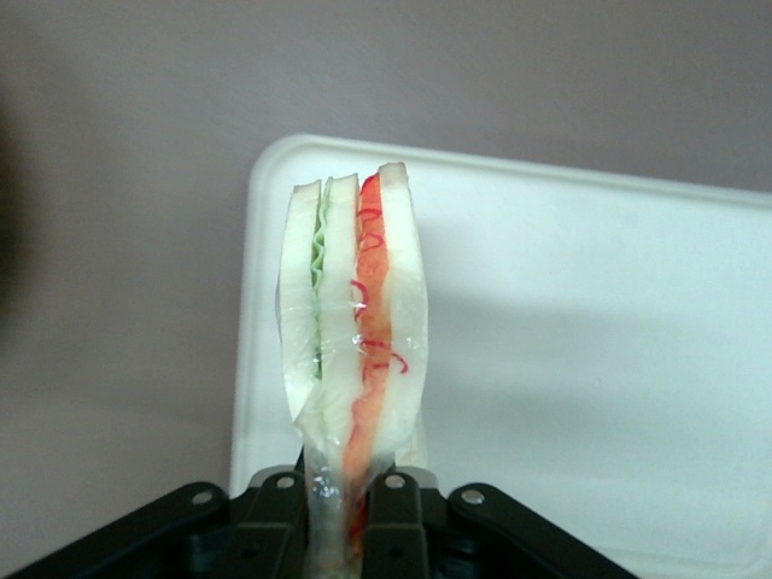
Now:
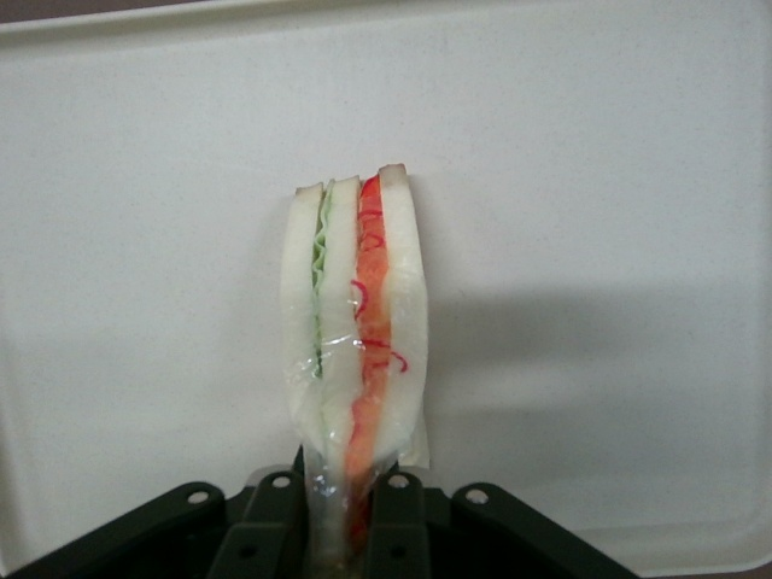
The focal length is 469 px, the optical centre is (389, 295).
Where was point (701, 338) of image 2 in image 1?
[748, 443]
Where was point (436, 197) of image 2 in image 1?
[601, 314]
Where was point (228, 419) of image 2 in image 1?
[417, 428]
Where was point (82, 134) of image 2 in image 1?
hidden
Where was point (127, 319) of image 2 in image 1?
hidden
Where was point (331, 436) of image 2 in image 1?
moved
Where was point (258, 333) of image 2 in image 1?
[456, 376]
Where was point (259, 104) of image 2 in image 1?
[503, 227]
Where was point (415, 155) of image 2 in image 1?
[596, 284]
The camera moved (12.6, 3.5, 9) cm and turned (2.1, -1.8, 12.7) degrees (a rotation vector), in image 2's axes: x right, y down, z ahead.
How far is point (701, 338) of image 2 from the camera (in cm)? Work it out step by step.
Match in image 1: (748, 443)
Lens distortion: small
With the camera's turn undone = (748, 443) rotated by (-2.1, 1.8, -12.7) degrees = (802, 378)
Shift in x = 802 - 701 = 101 px
Pixels from centre = 802 - 389 = 413 px
Depth = (focal length * move right - pixels from centre * move ahead) / shift = (469 * 12.6 - 413 * 9) / 101 = (5909.4 - 3717) / 101 = 2192.4 / 101 = 21.7 cm
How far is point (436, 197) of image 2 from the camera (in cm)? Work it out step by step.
Match in image 1: (601, 314)
Lens distortion: small
With the camera's turn undone = (601, 314) rotated by (-2.1, 1.8, -12.7) degrees = (620, 282)
Shift in x = 620 - 436 = 184 px
Pixels from centre = 620 - 389 = 231 px
Depth = (focal length * move right - pixels from centre * move ahead) / shift = (469 * 12.6 - 231 * 9) / 184 = (5909.4 - 2079) / 184 = 3830.4 / 184 = 20.8 cm
